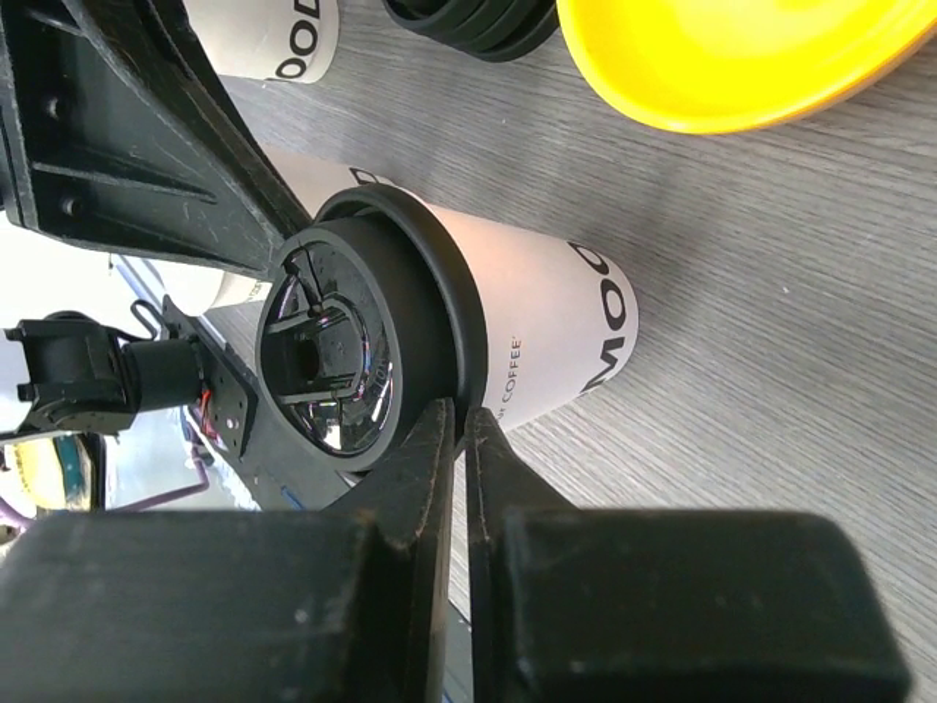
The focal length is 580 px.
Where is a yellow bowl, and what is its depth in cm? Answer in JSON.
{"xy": [694, 66], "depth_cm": 17.1}
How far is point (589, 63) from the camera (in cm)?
16.9
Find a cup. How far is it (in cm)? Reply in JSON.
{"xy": [284, 40], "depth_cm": 32.5}
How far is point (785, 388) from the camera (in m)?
0.194
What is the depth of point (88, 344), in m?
0.447
